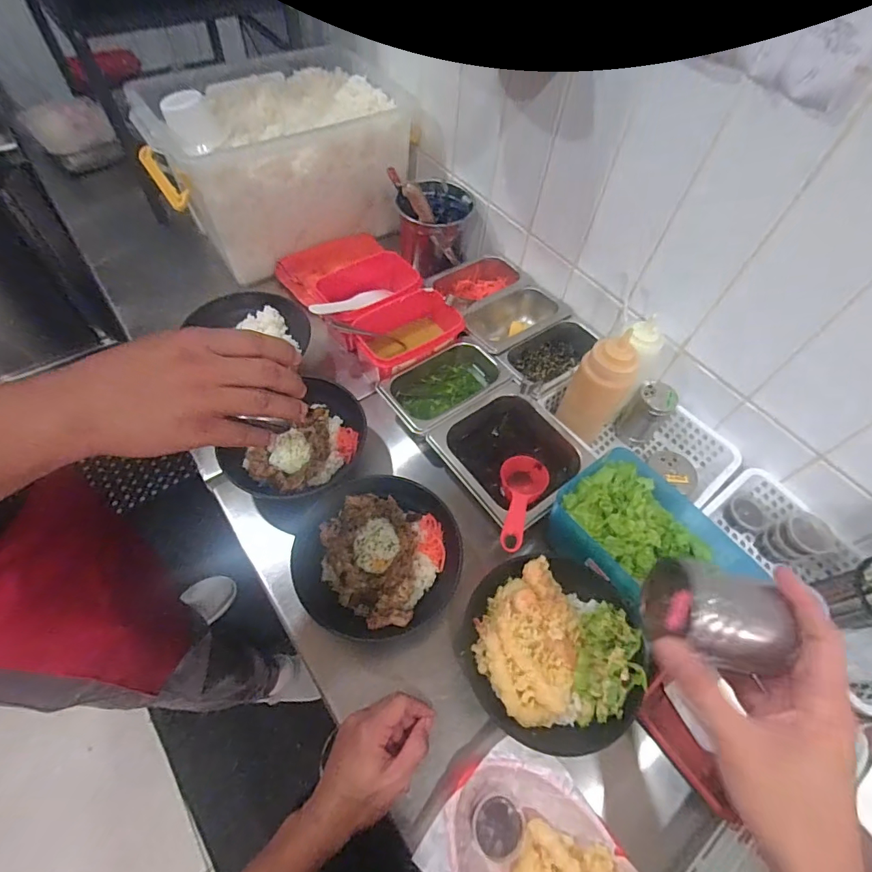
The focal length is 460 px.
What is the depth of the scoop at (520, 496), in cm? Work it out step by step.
Edge pixels: (515, 455), (516, 552)
Real size ≈ 12.0 cm
Size in the image = sqrt((516 - 515)^2 + (552 - 455)^2) = 97 px
Distance from the camera = focal length * real size / size in the image = 460 * 12.0 / 97 = 56.9 cm
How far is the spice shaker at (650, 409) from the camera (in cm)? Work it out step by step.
Edge pixels: (668, 385), (622, 442)
Real size ≈ 10.5 cm
Size in the image = sqrt((668 - 622)^2 + (442 - 385)^2) = 73 px
Distance from the camera = focal length * real size / size in the image = 460 * 10.5 / 73 = 66.2 cm
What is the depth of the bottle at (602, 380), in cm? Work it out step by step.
Edge pixels: (631, 331), (571, 431)
Real size ≈ 15.5 cm
Size in the image = sqrt((631 - 571)^2 + (431 - 331)^2) = 117 px
Distance from the camera = focal length * real size / size in the image = 460 * 15.5 / 117 = 60.9 cm
